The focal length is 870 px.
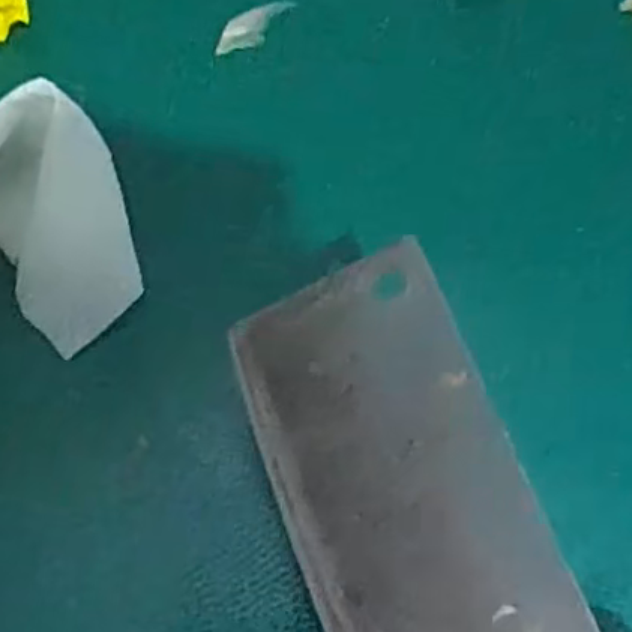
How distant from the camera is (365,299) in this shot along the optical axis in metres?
0.30

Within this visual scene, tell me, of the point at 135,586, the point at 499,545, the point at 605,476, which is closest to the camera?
the point at 499,545

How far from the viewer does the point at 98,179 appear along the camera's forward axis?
1.174 feet

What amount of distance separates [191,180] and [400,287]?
0.443 ft

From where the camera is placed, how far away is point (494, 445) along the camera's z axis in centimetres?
28.1

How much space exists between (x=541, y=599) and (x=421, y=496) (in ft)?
0.16

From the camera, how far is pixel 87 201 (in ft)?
1.17

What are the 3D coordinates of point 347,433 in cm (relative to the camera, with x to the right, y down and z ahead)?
(1.1, 4.0, 29.6)

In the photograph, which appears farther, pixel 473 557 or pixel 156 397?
pixel 156 397

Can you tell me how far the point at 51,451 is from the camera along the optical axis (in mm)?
350

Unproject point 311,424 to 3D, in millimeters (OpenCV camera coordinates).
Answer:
(-2, 37, 301)

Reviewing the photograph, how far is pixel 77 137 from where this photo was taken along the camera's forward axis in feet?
1.15

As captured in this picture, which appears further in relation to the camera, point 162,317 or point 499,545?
point 162,317

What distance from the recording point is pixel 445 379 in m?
0.29

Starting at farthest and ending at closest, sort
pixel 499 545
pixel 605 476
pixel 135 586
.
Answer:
pixel 605 476 > pixel 135 586 > pixel 499 545

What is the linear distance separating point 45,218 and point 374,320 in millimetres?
145

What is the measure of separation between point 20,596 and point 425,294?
0.20m

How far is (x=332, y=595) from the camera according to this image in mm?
293

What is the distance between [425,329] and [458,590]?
0.09 m

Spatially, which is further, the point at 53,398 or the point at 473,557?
the point at 53,398

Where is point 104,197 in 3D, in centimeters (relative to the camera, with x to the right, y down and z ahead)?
(-8.8, -5.0, 36.0)

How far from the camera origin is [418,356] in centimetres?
29.1

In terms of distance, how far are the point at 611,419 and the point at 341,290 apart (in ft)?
0.69
